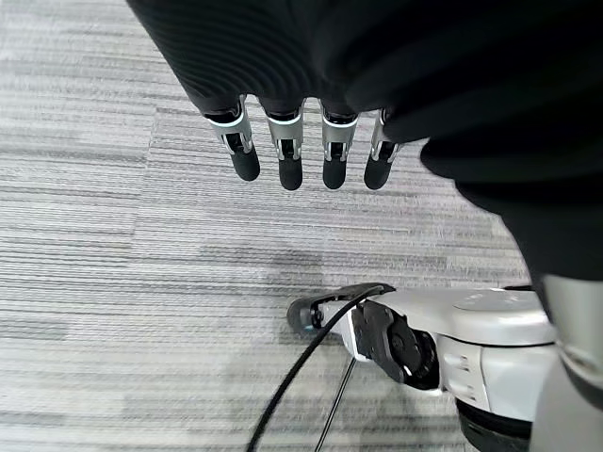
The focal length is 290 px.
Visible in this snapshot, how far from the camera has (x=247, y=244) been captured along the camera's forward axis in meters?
0.538

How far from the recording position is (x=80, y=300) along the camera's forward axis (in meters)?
0.497

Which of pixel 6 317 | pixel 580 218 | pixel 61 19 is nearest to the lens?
pixel 580 218

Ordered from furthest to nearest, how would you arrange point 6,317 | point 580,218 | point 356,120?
1. point 6,317
2. point 356,120
3. point 580,218

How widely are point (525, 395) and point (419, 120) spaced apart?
0.534ft

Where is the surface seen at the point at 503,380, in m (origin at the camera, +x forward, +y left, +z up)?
(0.160, -0.106, -0.075)

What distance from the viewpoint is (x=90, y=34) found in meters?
0.602

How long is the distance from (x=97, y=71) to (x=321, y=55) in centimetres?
73.6

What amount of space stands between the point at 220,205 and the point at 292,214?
0.134m

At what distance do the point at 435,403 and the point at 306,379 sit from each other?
23.0 cm

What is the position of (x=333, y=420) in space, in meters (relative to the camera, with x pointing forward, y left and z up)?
(0.499, -0.042, -0.299)

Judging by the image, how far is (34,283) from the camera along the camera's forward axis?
49.7cm

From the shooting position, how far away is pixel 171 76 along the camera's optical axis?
59.5 centimetres

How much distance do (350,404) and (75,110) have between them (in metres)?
0.743

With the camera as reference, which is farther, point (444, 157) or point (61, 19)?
point (61, 19)

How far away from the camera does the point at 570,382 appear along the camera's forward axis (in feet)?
0.370

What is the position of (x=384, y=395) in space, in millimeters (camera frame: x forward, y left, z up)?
(514, -134, -264)

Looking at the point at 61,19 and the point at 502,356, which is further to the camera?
the point at 61,19

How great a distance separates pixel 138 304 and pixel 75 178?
262 millimetres

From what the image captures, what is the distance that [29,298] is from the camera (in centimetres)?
49.2

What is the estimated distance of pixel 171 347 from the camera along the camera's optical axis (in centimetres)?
49.5

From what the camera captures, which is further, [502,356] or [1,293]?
[1,293]

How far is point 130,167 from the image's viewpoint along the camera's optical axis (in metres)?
0.550
